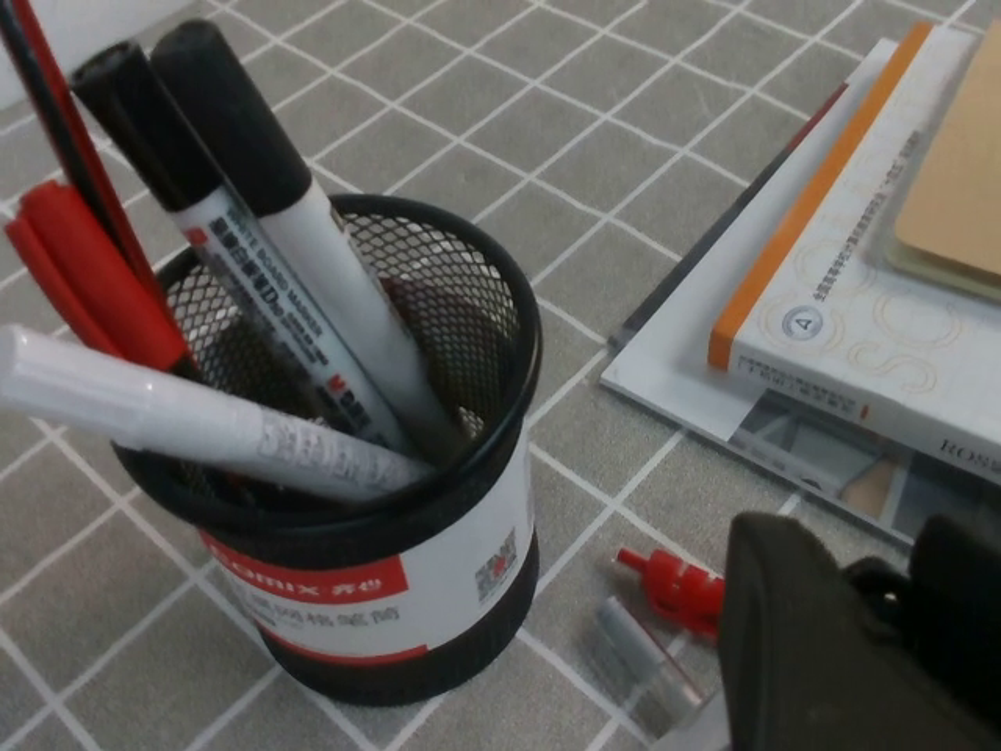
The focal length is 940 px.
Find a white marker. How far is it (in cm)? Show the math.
Location: (150, 410)
Edges: (195, 460), (217, 392)
Span in the image = √((217 - 195)² + (460 - 392)²) = 71 px
Physical span ≈ 1.4 cm
Depth = focal length · physical span / span in the image = 940 · 1.4 / 71 = 18.5 cm
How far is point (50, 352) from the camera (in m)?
0.160
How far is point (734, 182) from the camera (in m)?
0.363
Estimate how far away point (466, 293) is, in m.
0.226
